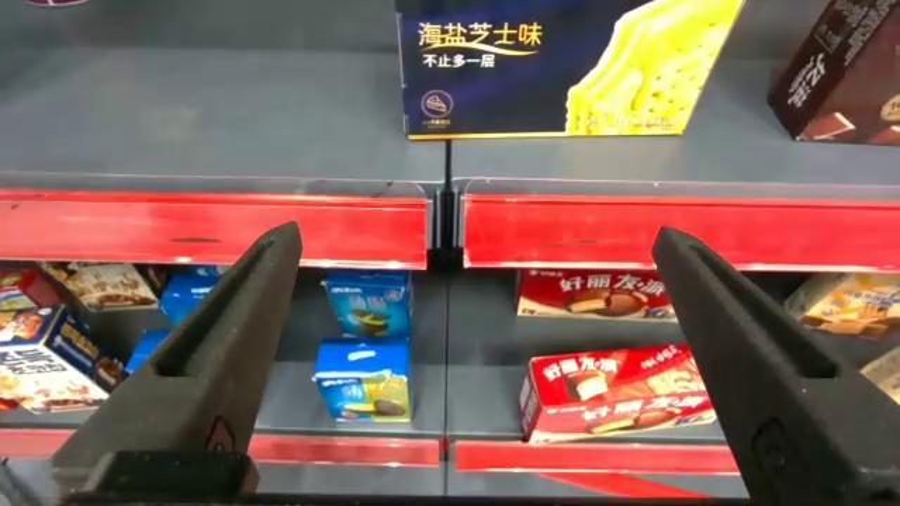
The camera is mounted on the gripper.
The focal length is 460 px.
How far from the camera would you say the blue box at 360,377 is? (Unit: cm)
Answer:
49.8 cm
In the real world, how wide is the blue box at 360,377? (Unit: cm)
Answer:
10.2 cm
